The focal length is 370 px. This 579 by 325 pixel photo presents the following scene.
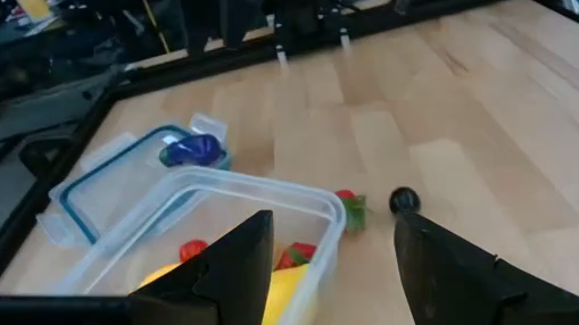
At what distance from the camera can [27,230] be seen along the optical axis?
1.373ft

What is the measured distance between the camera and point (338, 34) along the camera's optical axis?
59.1 cm

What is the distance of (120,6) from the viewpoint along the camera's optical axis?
0.927 m

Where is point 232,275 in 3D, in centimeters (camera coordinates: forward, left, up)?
(6.7, 1.0, -2.1)

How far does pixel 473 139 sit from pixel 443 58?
18.3cm

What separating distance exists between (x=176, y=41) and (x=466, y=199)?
2.309 metres

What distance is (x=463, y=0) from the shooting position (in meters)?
0.584

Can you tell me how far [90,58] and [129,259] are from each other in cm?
292.0

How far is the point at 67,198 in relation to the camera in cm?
44.2

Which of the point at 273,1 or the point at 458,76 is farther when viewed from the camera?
the point at 273,1

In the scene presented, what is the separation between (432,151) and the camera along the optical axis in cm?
35.6

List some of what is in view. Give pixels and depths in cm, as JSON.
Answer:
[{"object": "tupperware", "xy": [234, 207], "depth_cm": 36.1}]

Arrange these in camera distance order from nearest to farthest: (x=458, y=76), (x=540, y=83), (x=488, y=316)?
1. (x=488, y=316)
2. (x=540, y=83)
3. (x=458, y=76)

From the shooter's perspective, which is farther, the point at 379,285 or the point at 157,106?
the point at 157,106

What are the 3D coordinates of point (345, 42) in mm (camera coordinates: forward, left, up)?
(589, -90, 193)

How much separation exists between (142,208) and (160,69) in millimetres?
433

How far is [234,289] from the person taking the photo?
0.065m

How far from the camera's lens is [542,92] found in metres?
0.383
